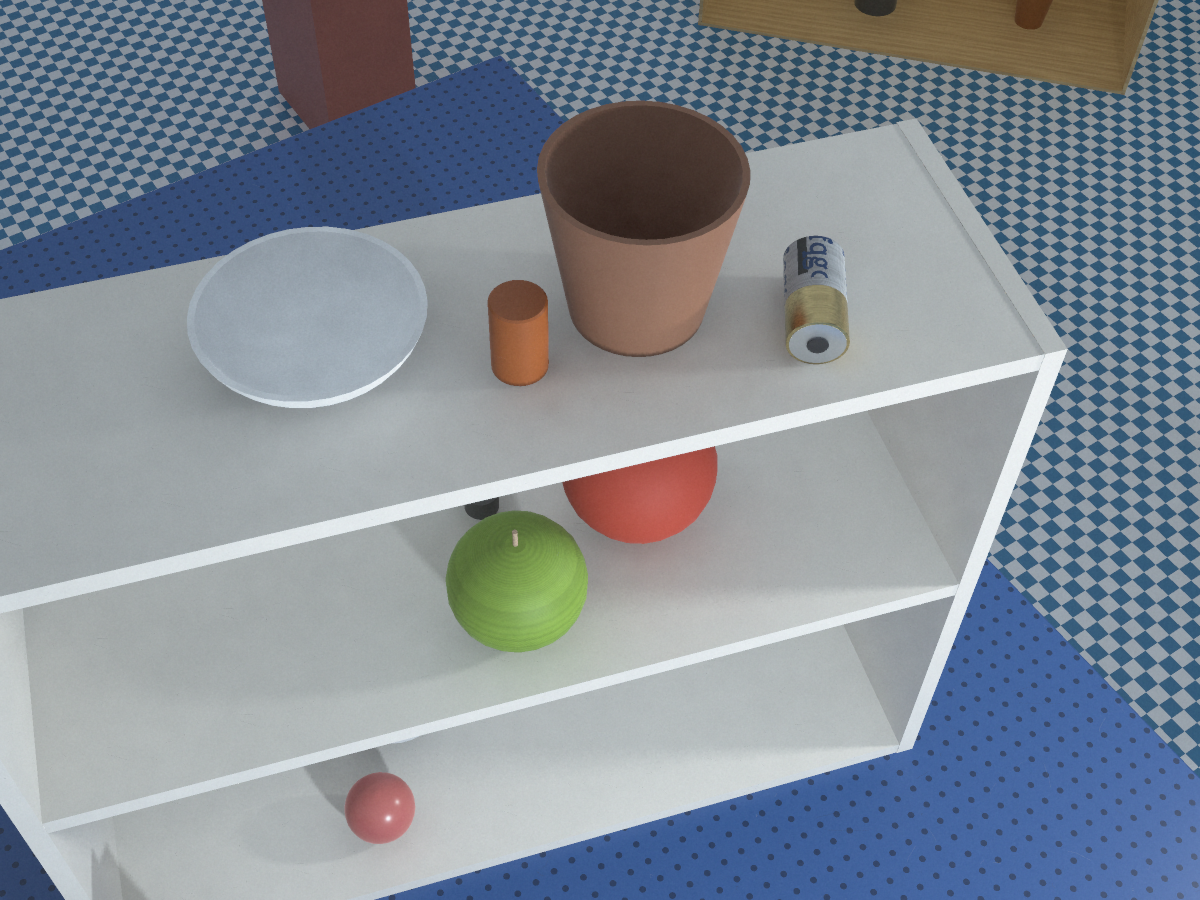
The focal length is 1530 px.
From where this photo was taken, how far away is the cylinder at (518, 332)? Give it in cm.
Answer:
59.8
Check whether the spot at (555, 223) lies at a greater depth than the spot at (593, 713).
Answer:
No.
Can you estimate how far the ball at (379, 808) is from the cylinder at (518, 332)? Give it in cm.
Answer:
36.2
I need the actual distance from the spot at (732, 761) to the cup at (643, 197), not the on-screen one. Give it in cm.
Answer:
39.9
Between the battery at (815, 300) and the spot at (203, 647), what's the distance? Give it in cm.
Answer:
34.7
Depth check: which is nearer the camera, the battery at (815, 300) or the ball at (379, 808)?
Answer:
battery
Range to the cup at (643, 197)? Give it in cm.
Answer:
64.5
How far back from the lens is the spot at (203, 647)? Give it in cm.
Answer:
74.9
